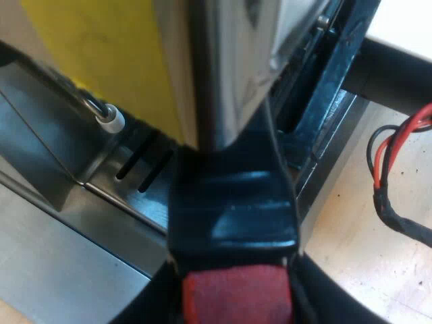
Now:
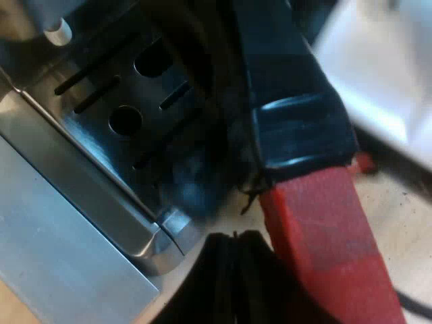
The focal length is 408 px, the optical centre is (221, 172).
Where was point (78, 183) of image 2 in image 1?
[155, 261]
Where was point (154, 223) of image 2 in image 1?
hidden
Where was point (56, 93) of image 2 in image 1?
[117, 178]
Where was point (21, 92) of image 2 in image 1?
[84, 184]
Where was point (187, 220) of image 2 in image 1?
hidden
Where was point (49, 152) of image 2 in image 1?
[121, 236]
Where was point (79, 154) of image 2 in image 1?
[150, 233]
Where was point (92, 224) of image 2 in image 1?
hidden
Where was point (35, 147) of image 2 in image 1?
[107, 234]
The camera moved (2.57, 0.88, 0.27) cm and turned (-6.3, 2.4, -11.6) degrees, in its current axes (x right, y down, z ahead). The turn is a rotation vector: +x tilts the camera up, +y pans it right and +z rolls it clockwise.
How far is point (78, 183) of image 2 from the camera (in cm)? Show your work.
Same point in image 1: (155, 261)
Lens distortion: small
Corrected for the turn = (155, 261) rotated by (6.3, -2.4, 11.6) degrees = (127, 199)
Shift in x = 127 − 78 = 49 px
Pixels from centre = 127 − 221 = -94 px
Depth = (focal length × move right − pixels from centre × move ahead) / shift = (408 × 2.57 − (-94) × 0.27) / 49 = (1048.56 − (-25.38)) / 49 = 1073.94 / 49 = 21.9 cm
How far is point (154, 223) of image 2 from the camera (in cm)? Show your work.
Same point in image 1: hidden, so can't triangulate
Depth by eye ≈ 22.3 cm
